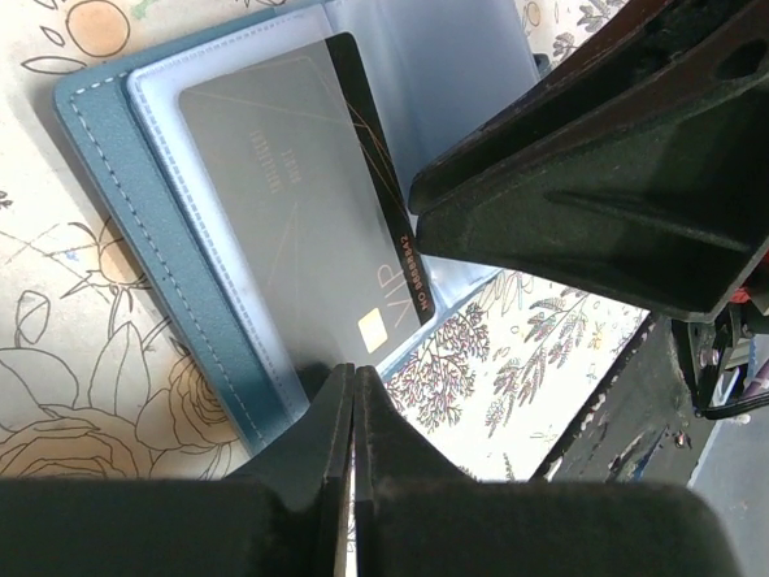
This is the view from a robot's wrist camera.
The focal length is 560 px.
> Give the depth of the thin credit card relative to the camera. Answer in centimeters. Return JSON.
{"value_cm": 13.1}
